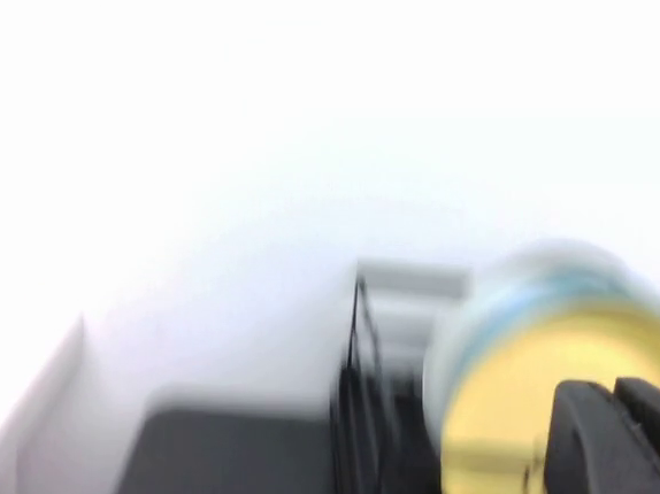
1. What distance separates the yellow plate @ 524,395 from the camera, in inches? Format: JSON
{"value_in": 19.8}
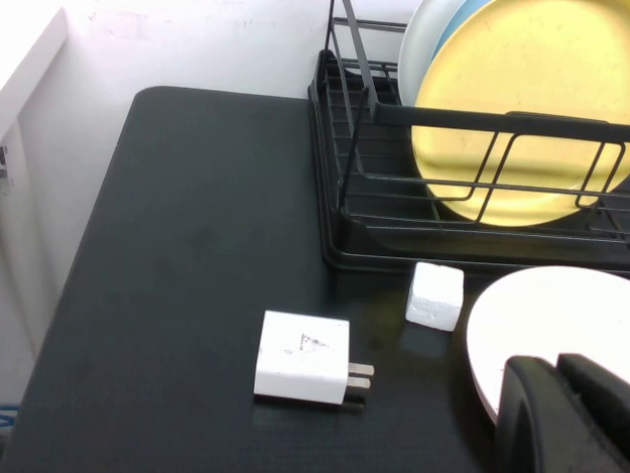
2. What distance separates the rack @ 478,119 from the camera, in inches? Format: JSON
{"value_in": 15.6}
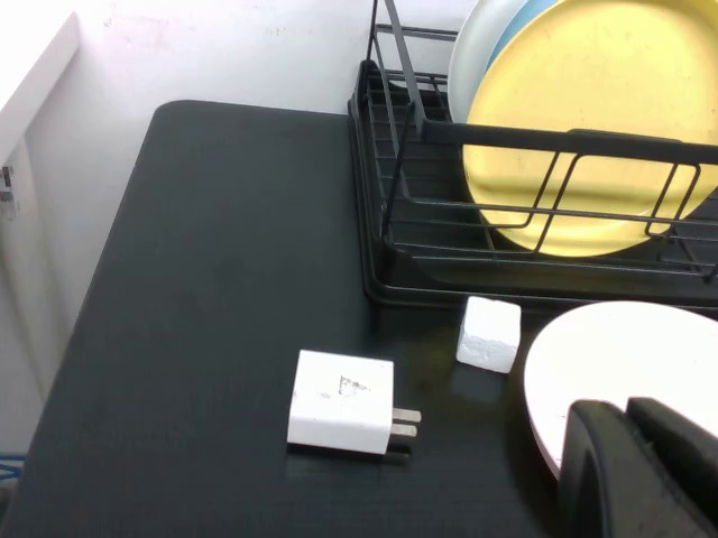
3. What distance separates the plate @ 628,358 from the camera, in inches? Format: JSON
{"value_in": 17.4}
